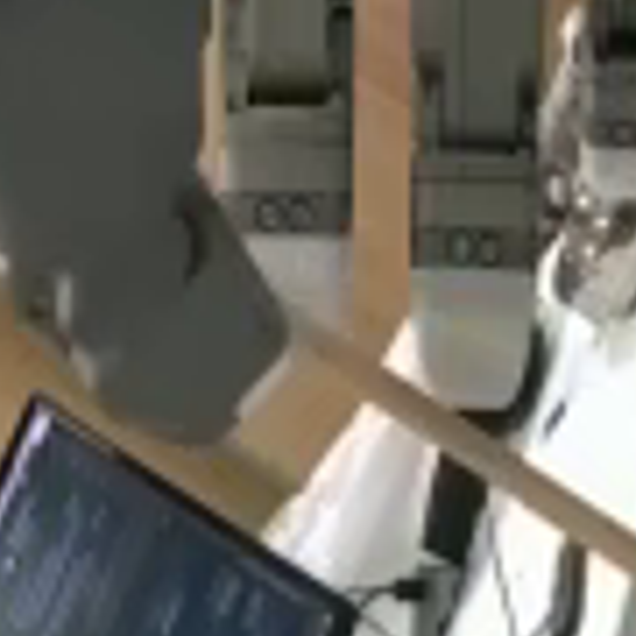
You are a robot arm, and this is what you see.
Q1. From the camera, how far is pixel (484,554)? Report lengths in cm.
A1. 85.5cm

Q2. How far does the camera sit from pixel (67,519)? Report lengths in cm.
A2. 89.2cm

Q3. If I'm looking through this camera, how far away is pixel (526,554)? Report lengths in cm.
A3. 73.6cm

